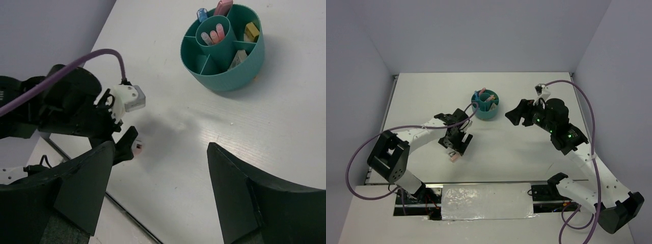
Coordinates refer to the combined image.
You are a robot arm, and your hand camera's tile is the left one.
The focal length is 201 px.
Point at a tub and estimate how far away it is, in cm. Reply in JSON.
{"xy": [244, 68], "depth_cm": 33.7}
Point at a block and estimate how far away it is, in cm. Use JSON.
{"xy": [136, 147], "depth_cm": 49.2}
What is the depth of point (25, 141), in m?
0.73
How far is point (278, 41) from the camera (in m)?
0.40
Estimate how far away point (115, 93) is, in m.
0.36
